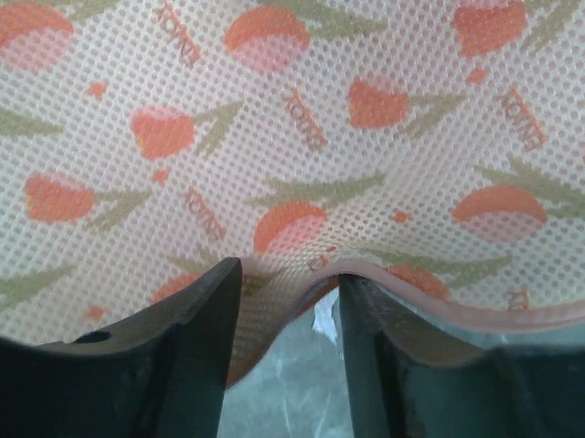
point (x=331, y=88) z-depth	13.5 cm
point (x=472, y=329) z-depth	12.7 cm
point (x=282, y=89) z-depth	13.7 cm
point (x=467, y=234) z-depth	13.4 cm
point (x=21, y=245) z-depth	15.1 cm
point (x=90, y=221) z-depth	15.1 cm
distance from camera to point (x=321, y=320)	19.9 cm
